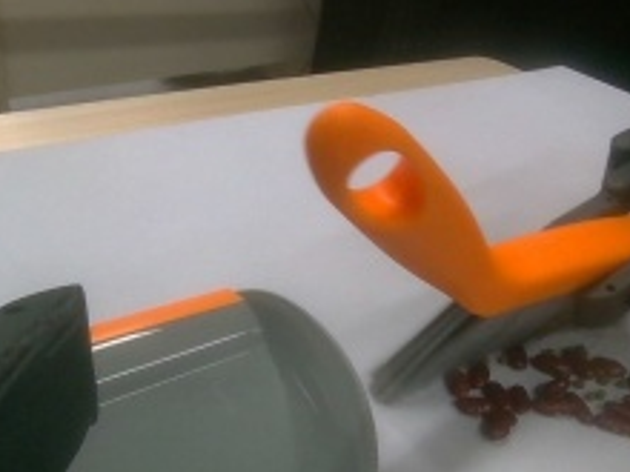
> camera to the spot at pixel column 491, row 201 distance pls
Measure in inches.
15.7 inches
> how far away is the spot at pixel column 150, row 175 from the camera in this shot
Measure in inches.
14.2 inches
> Measure the spot at pixel column 121, row 155 to the spot at pixel column 150, row 175, straight line. Measure in inches.
1.1 inches
> If I'm looking through this camera, how far away is the spot at pixel column 519, row 32? Measure in inches.
49.6 inches
> Please compare the spot at pixel column 393, row 104 and the spot at pixel column 207, row 459 and say which is nearer to the camera.
the spot at pixel column 207, row 459
